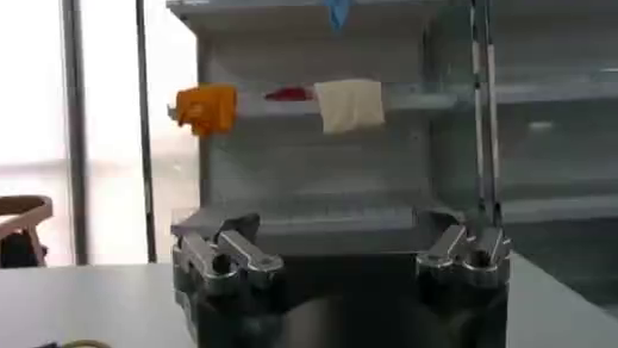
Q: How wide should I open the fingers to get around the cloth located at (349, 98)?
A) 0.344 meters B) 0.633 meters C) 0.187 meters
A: C
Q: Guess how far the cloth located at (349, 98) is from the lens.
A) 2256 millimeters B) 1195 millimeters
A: B
